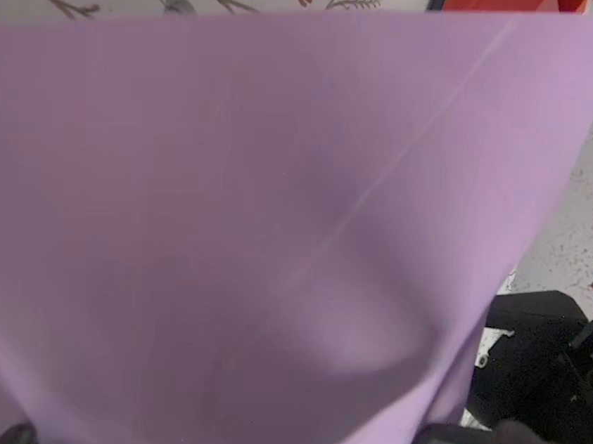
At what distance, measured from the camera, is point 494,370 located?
0.225 meters

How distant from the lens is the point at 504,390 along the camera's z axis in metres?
0.224

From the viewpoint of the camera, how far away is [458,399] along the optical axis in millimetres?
167

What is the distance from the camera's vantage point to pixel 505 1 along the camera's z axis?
0.219 metres

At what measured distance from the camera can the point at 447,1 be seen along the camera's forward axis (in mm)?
233

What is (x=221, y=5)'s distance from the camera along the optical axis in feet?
0.451

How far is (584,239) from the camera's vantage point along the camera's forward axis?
0.628 metres
